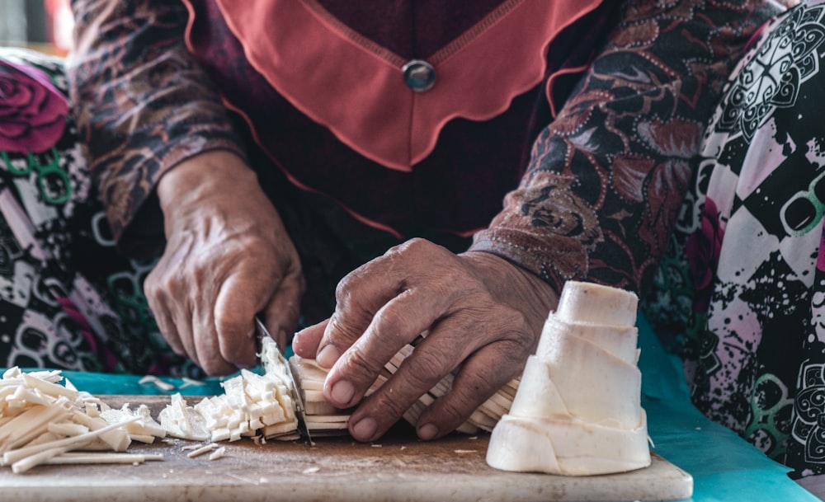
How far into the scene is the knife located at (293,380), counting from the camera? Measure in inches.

Approx. 33.6 inches

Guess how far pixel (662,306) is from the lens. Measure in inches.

Approx. 42.2 inches

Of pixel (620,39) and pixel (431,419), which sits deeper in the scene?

Pixel (620,39)

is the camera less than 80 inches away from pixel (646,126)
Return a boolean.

True

